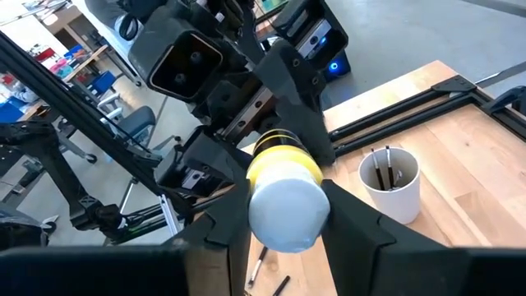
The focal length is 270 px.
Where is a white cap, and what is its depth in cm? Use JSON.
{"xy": [289, 206], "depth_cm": 8.4}
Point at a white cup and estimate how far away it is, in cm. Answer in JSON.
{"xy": [397, 201], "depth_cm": 39.4}
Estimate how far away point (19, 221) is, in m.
1.409
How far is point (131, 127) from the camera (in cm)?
245.4
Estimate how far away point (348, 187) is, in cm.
55.8
